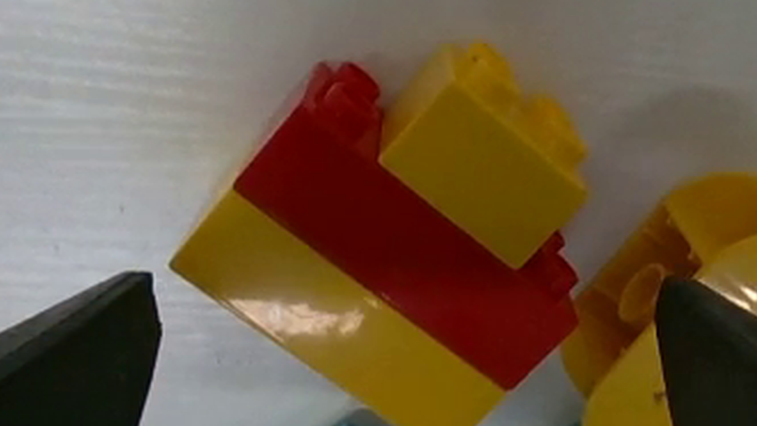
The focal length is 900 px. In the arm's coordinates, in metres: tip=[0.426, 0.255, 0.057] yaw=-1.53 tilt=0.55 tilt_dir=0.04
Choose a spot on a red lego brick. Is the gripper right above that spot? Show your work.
Red lego brick: at (314, 177)
Going straight down, the gripper lands at: (405, 275)
Offset right in the image ≈ -0.015 m
Offset up in the image ≈ 0.019 m
Image right, in the arm's axes = (cos(yaw), sin(yaw)) = (cos(-1.53), sin(-1.53)) = (0.041, -0.999)
Image up, in the arm's axes = (-sin(yaw), cos(yaw)) = (0.999, 0.041)
Move = offset right × image right + offset up × image up = -0.015 × (0.041, -0.999) + 0.019 × (0.999, 0.041) = (0.018, 0.016) m
Goal = tip + move = (0.426, 0.255) + (0.018, 0.016) = (0.444, 0.271) m
Distance to move = √(0.018² + 0.016²) = 0.024 m
Lined up (within 0.02 m)? 0.024 ≥ 0.02, so no
